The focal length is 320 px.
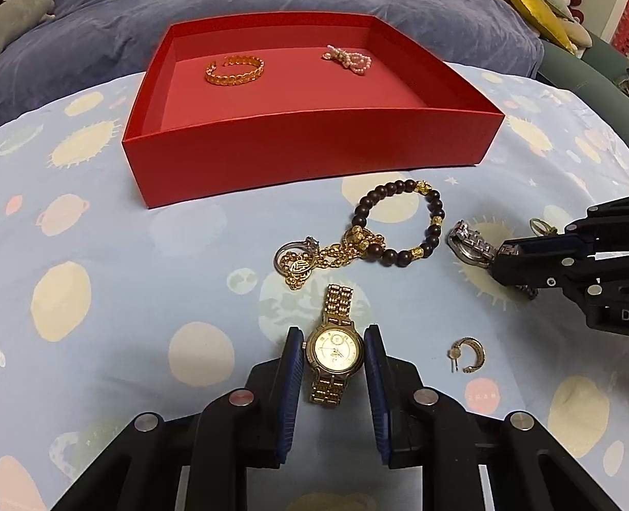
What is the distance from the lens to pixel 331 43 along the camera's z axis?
1.059ft

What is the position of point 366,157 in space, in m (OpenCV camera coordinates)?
(0.031, -0.060, 0.186)

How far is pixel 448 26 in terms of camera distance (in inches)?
27.87

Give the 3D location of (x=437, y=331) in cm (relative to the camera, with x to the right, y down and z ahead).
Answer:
(5.9, 3.6, 14.2)

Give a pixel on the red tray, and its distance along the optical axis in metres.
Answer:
[303, 155], 0.172 metres

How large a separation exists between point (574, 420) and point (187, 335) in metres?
0.21

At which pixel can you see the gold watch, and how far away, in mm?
[334, 350], 113 mm

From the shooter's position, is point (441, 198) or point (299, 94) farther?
point (299, 94)

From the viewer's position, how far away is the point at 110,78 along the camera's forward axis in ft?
1.88

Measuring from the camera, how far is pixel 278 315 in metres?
0.14

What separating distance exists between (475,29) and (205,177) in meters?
1.04

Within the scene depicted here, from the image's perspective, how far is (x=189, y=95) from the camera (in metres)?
0.24

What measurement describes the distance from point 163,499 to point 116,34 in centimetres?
86.2

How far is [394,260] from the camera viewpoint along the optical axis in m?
0.16

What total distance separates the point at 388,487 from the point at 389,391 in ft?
0.19

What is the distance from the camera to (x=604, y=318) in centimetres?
9.0

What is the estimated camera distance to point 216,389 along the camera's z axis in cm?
11.8

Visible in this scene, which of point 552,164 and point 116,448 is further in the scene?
point 552,164

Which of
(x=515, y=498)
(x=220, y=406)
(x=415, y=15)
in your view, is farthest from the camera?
(x=415, y=15)
